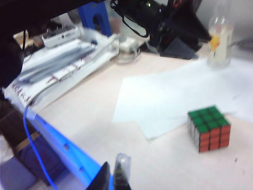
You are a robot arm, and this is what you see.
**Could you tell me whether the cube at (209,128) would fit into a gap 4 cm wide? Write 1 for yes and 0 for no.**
0

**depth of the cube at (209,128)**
321 mm

